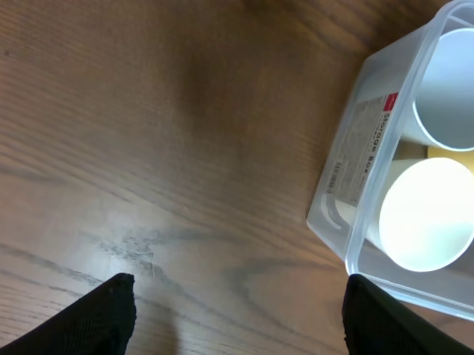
- Wrist image vertical direction from the gripper's centerline for the pale white cup located at (463, 105): up
- sideways move to the pale white cup located at (463, 105): right 17.1 cm
- forward reach from fingertips to the pale white cup located at (463, 105): 16.6 cm
